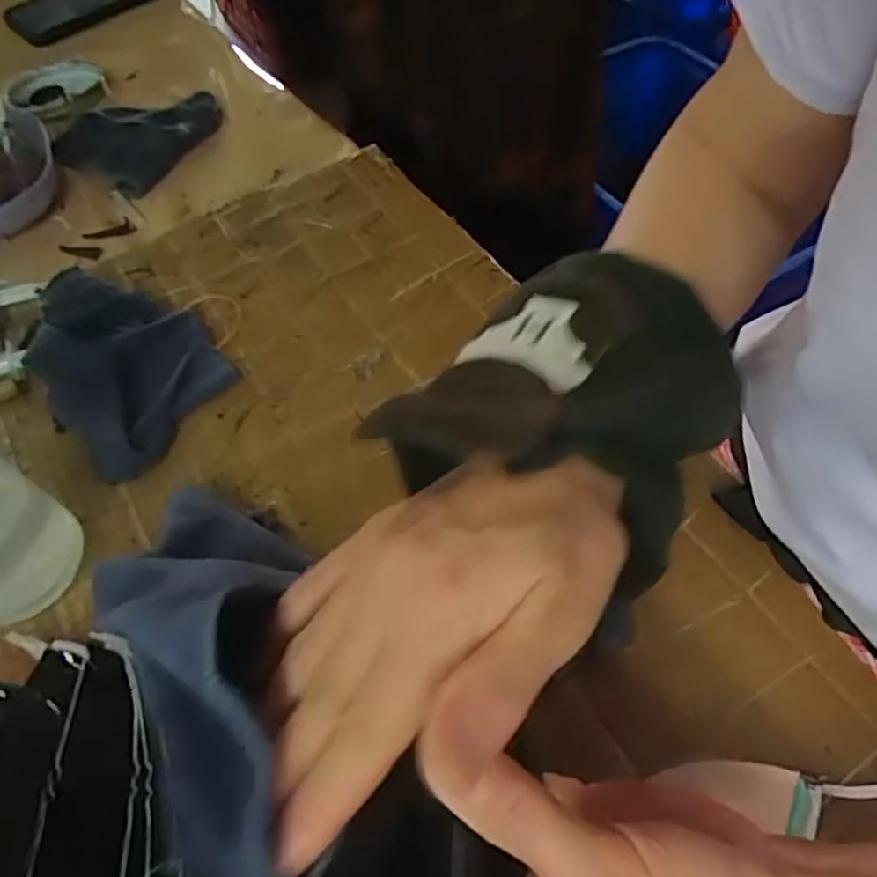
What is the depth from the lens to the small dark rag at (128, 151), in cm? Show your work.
Edges: (53, 149), (223, 120)
Physical size across the line of sight ≈ 13.7 cm
Size in the image = √((223 − 53)² + (149 − 120)²) = 172 px
Focal length ≈ 700 px
Distance from the camera = focal length × physical size / size in the image = 700 × 13.7 / 172 = 55.8 cm
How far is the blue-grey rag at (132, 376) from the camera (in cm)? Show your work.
Edges: (42, 291), (179, 428)
Physical size across the line of sight ≈ 11.2 cm
Size in the image = √((179 − 42)² + (428 − 291)²) = 194 px
Distance from the camera = focal length × physical size / size in the image = 700 × 11.2 / 194 = 40.4 cm
